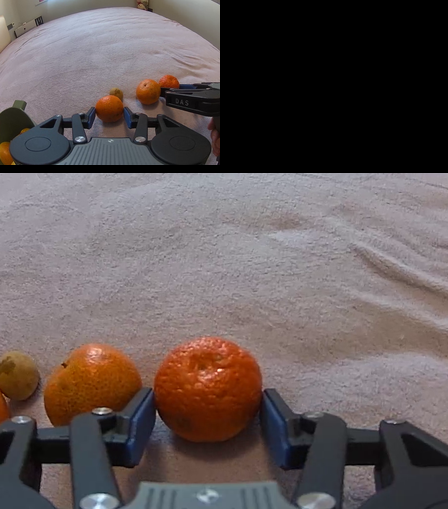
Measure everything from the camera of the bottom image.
To pick up the deep-orange mandarin @ x=208, y=386, how wide is it across? Answer in a sentence.
Answer: From the image, the width of the deep-orange mandarin @ x=208, y=386 is estimated at 4.1 centimeters.
If I drew a straight line from the deep-orange mandarin @ x=208, y=386 to the small brownish-yellow fruit @ x=16, y=374, how long would it be? Answer in a sentence.
Answer: Taking depth into account, the deep-orange mandarin @ x=208, y=386 and the small brownish-yellow fruit @ x=16, y=374 are 11.9 centimeters apart.
